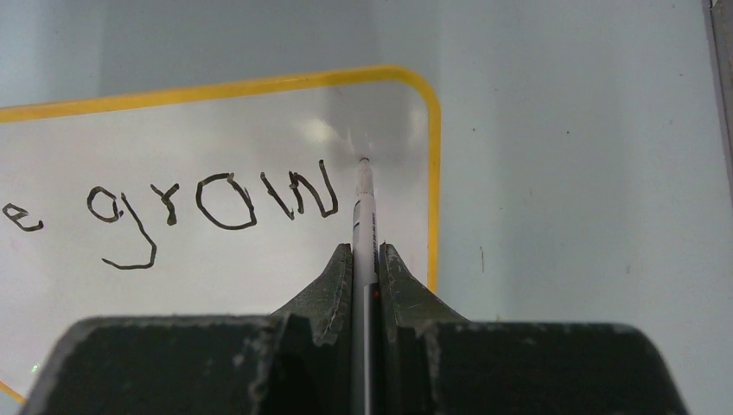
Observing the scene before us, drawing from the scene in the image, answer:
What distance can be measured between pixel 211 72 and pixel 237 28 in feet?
0.192

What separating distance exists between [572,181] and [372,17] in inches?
10.73

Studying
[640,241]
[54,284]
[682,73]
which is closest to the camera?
[54,284]

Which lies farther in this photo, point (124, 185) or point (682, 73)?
point (682, 73)

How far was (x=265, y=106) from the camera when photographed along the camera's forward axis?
0.555 ft

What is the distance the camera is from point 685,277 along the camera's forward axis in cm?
35.0

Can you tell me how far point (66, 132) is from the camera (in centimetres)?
17.1

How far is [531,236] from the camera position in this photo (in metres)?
0.362

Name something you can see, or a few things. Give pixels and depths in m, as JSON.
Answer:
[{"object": "whiteboard", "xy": [216, 104], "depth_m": 0.167}, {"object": "marker", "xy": [364, 212], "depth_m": 0.158}]

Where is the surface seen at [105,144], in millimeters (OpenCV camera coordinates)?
(-127, -31, 177)

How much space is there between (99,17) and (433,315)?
1.750 ft

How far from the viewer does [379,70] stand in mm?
163

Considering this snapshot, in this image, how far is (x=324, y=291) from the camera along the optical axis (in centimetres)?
9.4

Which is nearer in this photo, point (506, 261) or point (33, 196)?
point (33, 196)

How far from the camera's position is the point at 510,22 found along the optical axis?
0.396m

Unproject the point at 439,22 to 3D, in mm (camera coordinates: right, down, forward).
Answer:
(76, -202, 400)

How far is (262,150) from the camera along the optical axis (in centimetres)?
18.3

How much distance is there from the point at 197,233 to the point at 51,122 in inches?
3.29
